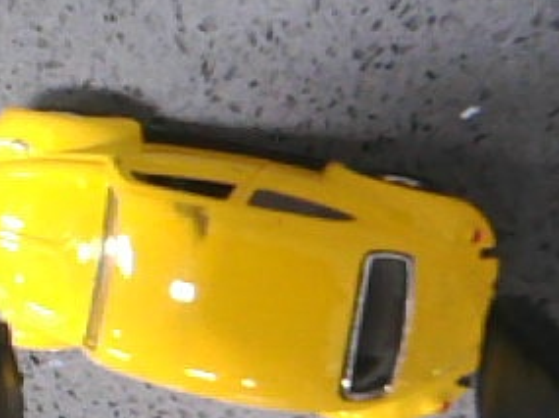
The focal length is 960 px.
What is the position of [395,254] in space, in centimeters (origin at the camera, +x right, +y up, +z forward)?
(2.0, -0.8, 17.0)

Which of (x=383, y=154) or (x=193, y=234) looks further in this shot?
(x=383, y=154)

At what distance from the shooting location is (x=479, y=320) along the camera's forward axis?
0.181 metres

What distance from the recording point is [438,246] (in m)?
0.175

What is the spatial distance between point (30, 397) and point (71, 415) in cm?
1.0

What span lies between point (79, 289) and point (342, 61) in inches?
2.70

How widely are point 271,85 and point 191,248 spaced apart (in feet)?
0.150

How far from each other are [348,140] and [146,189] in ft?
0.152

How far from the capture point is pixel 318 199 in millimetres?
173

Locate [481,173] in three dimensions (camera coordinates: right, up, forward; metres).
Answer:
(0.040, 0.007, 0.193)

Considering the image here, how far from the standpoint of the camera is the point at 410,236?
0.173 m

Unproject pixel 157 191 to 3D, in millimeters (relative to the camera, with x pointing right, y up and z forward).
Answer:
(-22, 3, 172)

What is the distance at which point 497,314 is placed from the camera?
111 mm

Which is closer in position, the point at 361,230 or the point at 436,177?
the point at 361,230

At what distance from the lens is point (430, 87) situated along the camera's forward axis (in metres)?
0.192

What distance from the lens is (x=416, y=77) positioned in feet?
0.631

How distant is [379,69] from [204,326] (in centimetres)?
6.3

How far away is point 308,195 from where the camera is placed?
0.174 m

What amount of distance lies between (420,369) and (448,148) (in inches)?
1.77

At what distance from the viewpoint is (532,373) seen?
0.322 feet

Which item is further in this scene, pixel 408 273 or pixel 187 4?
pixel 187 4
